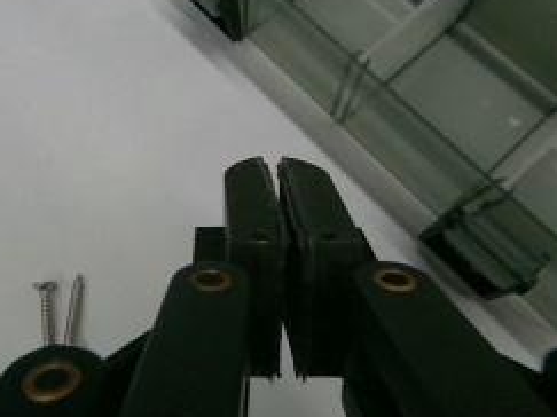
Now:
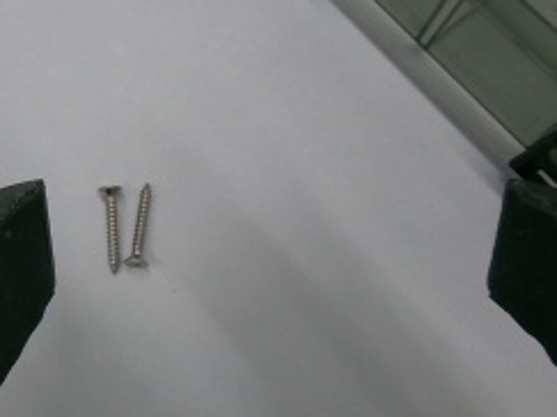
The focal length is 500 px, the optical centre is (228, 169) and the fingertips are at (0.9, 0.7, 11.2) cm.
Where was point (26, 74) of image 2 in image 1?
out of view
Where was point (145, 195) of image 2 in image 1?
[76, 286]
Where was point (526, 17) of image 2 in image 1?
[403, 116]
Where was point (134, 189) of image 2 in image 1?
[67, 280]
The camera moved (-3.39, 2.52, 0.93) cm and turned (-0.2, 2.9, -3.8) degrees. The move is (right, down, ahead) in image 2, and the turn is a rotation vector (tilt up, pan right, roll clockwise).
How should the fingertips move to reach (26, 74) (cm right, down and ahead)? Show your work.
Match in image 1: out of view, so can't triangulate
Depth ≈ 15.7 cm
Right of the camera = (x - centre x) * depth / focal length = (26 - 228) * 15.7 / 500 = -6.3 cm
Down from the camera = (y - centre y) * depth / focal length = (74 - 169) * 15.7 / 500 = -3.0 cm
Offset = (right, down, depth) - fingertips = (-6.3, -3.0, 15.7) - (0.9, 0.7, 11.2) = (-7.2, -3.7, 4.5) cm
Would the fingertips close on that exact spot? no
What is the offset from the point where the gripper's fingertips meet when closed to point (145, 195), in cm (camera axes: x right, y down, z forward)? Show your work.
Match in image 1: (76, 286)
Lens distortion: small
With the camera's turn undone = (76, 286) rotated by (0.2, -2.9, 3.8) degrees = (40, 275)
Parallax in x = 40 - 145 = -105 px
Pixels from centre = 40 - 228 = -188 px
Depth = (focal length * move right - pixels from centre * move ahead) / parallax = (500 * (-3.39) - (-188) * 0.93) / (-105) = (-1695 - (-174.84)) / (-105) = -1520.16 / (-105) = 14.5 cm
Right of the camera = (x - centre x) * depth / focal length = (145 - 228) * 14.5 / 500 = -2.4 cm
Down from the camera = (y - centre y) * depth / focal length = (195 - 169) * 14.5 / 500 = 0.8 cm
Offset = (right, down, depth) - fingertips = (-2.4, 0.8, 14.5) - (0.9, 0.7, 11.2) = (-3.3, 0.1, 3.3) cm
Would the fingertips close on that exact spot? no
